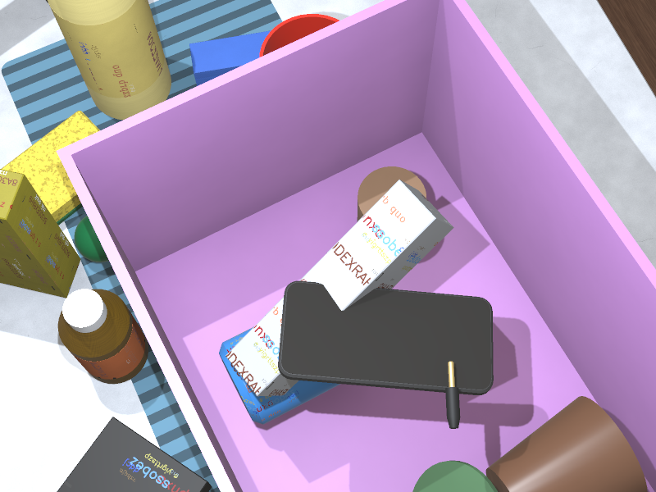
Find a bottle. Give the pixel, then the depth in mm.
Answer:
(102, 335), 760 mm

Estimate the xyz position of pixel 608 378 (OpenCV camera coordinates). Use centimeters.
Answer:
(21.4, 10.1, 77.6)

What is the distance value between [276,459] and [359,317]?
0.178 metres

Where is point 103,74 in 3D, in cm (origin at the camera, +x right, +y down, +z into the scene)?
(-19.1, -14.6, 86.3)

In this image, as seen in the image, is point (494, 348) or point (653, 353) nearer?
point (653, 353)

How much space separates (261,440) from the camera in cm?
81.7

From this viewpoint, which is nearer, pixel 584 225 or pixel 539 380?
pixel 584 225

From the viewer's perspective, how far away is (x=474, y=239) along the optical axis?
880 mm

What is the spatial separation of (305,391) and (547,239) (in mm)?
217

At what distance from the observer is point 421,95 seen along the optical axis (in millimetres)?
857

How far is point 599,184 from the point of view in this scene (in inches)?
35.52

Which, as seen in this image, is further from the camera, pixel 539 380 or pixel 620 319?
pixel 539 380

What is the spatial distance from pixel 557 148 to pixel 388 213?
0.395 feet

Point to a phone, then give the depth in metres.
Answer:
(387, 339), 0.691 metres

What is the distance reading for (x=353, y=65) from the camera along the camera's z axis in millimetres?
757

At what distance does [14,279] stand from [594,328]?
0.474 meters

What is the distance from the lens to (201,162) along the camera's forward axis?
770 mm

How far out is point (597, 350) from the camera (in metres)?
0.769

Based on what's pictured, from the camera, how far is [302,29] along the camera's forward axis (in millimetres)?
862
